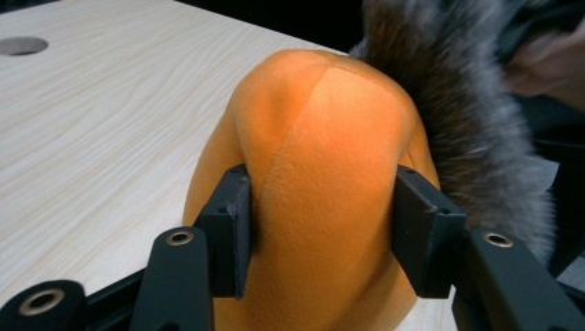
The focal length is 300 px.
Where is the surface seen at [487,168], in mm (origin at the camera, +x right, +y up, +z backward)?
(77, -1, -118)

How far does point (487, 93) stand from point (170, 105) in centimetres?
26.8

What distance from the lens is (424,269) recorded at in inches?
2.79

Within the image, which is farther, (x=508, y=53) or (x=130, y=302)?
(x=508, y=53)

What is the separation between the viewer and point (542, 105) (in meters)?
0.304

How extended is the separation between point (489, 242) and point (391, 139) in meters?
0.036

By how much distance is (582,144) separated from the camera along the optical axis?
28.0 cm

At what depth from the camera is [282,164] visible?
0.273 ft

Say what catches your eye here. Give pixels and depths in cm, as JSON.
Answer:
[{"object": "orange plush ball", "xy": [324, 207], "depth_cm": 8.2}]

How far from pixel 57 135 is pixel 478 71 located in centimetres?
29.1

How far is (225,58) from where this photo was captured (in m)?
0.382

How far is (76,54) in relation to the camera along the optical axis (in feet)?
1.095

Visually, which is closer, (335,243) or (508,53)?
(335,243)

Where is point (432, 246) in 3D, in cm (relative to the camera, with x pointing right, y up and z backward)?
(3.2, -1.9, -6.9)

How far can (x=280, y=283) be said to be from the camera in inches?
3.34

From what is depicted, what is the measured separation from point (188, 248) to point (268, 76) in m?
0.057

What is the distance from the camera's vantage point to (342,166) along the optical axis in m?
0.082
